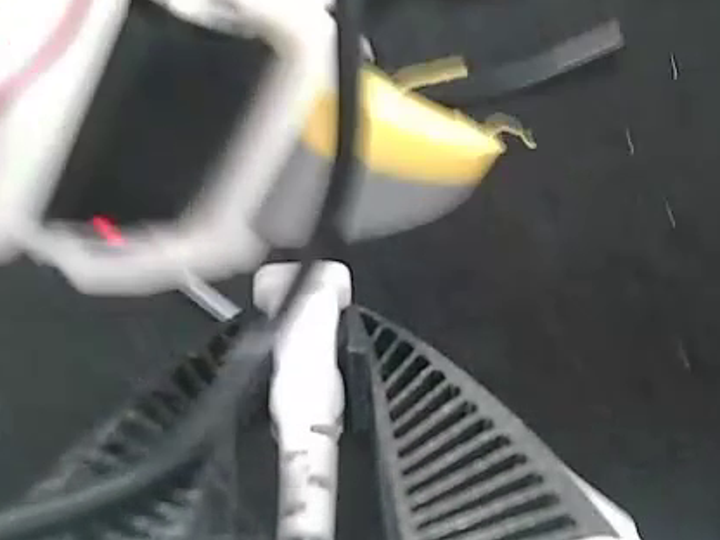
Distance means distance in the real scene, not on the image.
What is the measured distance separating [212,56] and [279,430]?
0.188 ft

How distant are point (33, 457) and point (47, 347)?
0.092 ft

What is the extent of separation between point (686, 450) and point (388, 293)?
8.5 centimetres

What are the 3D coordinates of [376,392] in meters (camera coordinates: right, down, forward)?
(0.002, 0.017, 0.109)

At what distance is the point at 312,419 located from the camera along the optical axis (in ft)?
0.388

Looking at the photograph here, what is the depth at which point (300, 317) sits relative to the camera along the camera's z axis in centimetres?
12.3

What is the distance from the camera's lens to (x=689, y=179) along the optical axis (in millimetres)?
239

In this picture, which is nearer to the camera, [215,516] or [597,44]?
[215,516]

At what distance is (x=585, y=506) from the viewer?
87 millimetres

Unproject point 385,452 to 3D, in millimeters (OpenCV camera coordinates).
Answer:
(3, 22, 98)

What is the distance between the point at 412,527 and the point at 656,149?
19.1 cm

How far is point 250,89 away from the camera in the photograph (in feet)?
0.317

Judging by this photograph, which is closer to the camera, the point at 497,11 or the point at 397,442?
the point at 397,442

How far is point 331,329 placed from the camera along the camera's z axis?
0.125m

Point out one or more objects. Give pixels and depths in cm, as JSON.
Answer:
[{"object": "white plug", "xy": [305, 421], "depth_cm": 11.8}]

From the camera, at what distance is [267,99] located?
9.8 centimetres

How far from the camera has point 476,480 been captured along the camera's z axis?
0.303ft

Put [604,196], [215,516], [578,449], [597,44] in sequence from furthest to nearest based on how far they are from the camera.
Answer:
1. [597,44]
2. [604,196]
3. [578,449]
4. [215,516]
